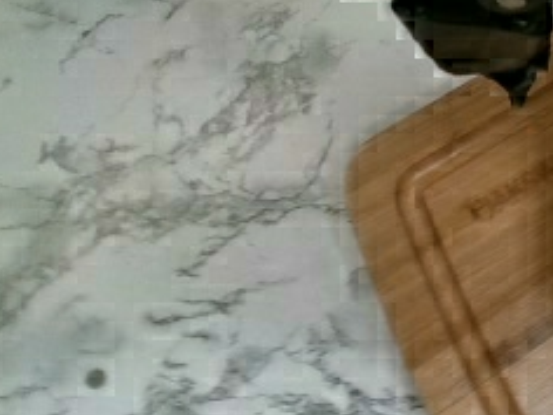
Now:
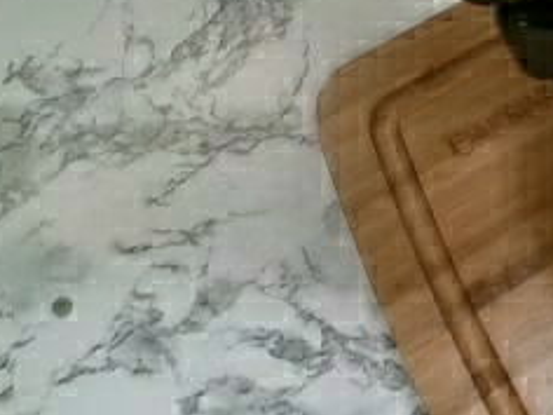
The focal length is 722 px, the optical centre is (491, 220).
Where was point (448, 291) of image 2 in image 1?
[473, 352]
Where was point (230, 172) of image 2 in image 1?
[259, 242]
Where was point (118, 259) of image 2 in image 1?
[150, 330]
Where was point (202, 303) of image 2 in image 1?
[233, 371]
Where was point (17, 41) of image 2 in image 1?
[51, 121]
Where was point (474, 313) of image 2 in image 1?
[498, 372]
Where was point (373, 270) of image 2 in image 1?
[401, 334]
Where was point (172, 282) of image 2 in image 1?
[203, 351]
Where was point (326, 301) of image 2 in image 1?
[353, 364]
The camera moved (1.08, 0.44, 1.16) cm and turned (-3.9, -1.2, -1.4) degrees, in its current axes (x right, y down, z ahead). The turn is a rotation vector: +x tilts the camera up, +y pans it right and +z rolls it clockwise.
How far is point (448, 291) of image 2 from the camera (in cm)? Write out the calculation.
In image 1: (473, 352)
Lens distortion: small
With the camera's turn undone = (473, 352) rotated by (3.9, 1.2, 1.4) degrees = (486, 301)
Disparity in x = 486 - 448 = 38 px
Pixels from centre = 486 - 491 = -5 px
Depth = (focal length * move right - pixels from centre * move ahead) / disparity = (722 * 1.08 - (-5) * 1.16) / 38 = (779.76 - (-5.8)) / 38 = 785.56 / 38 = 20.7 cm
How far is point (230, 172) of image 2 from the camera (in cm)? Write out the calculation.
In image 1: (259, 242)
Lens distortion: small
With the camera's turn undone = (259, 242) rotated by (3.9, 1.2, 1.4) degrees = (276, 187)
Disparity in x = 276 - 230 = 46 px
Pixels from centre = 276 - 491 = -215 px
Depth = (focal length * move right - pixels from centre * move ahead) / disparity = (722 * 1.08 - (-215) * 1.16) / 46 = (779.76 - (-249.4)) / 46 = 1029.16 / 46 = 22.4 cm
